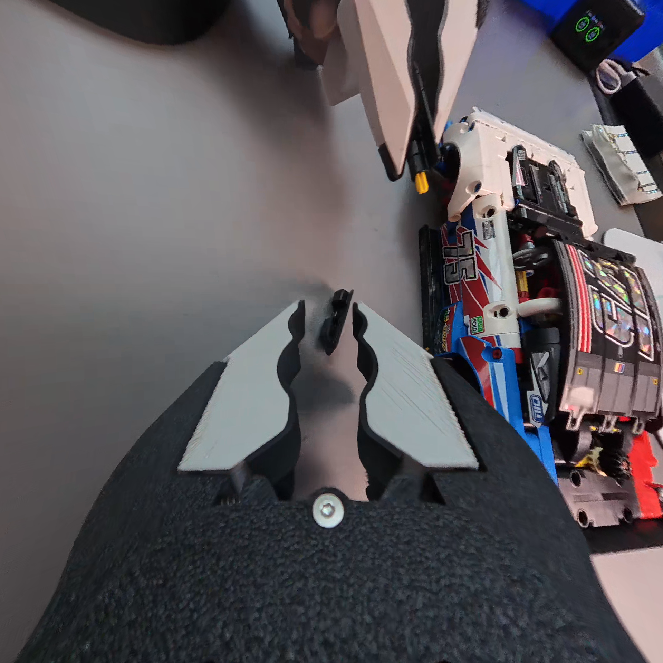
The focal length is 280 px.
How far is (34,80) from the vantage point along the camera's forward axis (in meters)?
0.143

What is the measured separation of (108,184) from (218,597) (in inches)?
7.13

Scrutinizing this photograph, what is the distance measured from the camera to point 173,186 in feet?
0.502

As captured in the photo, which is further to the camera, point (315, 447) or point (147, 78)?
point (147, 78)

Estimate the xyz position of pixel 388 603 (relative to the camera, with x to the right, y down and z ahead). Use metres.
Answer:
(0.009, 0.040, 0.041)

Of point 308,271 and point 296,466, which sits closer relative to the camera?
point 296,466

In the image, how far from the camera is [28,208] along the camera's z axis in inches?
5.04

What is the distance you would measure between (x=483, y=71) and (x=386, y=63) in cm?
28.5

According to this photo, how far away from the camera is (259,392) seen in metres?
0.082

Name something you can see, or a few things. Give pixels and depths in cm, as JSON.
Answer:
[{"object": "booklet", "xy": [617, 161], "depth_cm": 30.9}, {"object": "yellow pin", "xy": [420, 183], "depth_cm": 12.3}]

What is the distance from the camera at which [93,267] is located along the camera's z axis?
0.429ft

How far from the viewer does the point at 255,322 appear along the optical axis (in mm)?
149

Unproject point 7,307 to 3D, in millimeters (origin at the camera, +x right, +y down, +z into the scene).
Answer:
(-136, -10, 117)

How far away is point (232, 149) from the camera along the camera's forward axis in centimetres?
17.1

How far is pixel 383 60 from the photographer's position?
0.355ft

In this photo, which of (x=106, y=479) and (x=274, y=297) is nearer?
(x=106, y=479)

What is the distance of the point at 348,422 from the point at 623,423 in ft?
0.458

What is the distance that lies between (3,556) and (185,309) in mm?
108
